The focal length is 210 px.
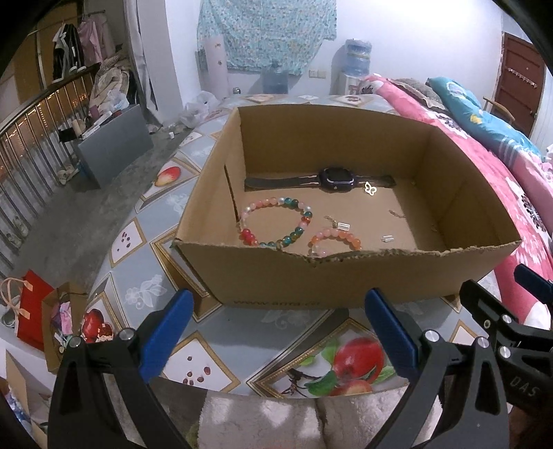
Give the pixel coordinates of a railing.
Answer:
[31, 145]

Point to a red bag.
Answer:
(31, 307)

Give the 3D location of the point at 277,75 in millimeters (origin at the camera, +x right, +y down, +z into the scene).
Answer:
(8, -1459, 1579)

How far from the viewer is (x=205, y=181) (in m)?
0.152

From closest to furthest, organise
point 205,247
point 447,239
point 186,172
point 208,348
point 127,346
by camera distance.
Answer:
point 127,346, point 205,247, point 208,348, point 447,239, point 186,172

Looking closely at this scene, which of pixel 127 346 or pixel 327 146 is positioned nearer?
pixel 127 346

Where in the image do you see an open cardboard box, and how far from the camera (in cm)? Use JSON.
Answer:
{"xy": [346, 280], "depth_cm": 13.0}

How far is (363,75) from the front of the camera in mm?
1428

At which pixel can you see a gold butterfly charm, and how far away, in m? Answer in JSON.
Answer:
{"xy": [371, 189], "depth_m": 0.277}

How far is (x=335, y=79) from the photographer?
1.617m

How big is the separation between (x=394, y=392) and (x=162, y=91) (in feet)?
6.575

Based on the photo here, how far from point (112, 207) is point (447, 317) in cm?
138.8

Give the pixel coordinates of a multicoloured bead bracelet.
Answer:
[277,225]

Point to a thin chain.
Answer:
(396, 214)

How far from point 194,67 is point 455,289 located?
6.937ft

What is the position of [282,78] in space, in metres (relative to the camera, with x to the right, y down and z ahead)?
(0.053, -1.437, 1.602)

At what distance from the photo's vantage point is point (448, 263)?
11.1cm

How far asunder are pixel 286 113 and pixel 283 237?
147 millimetres

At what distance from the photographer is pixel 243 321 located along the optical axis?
18.5 cm

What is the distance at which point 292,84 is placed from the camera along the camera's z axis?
1703 mm

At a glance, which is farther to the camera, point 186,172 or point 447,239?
point 186,172

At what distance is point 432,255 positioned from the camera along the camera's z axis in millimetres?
102

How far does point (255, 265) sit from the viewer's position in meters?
0.117
